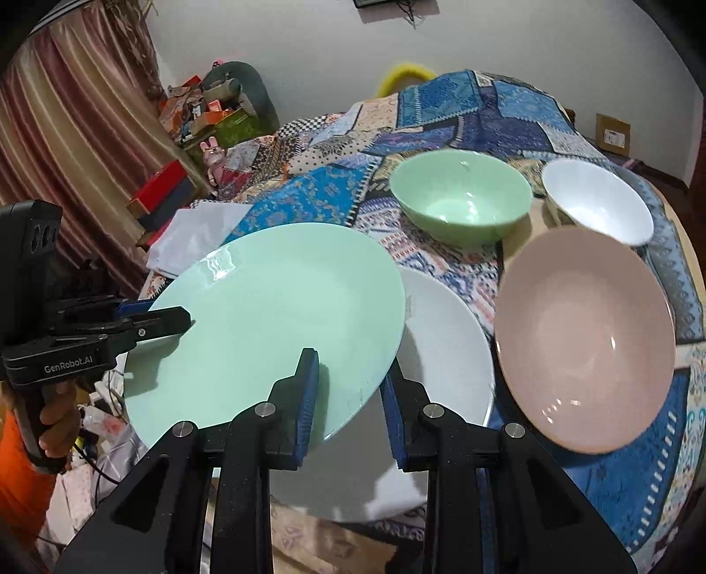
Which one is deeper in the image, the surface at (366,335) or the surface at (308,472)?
I'd go with the surface at (308,472).
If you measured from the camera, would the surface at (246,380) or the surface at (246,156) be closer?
The surface at (246,380) is closer to the camera.
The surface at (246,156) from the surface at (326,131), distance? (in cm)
I get 39.8 centimetres.
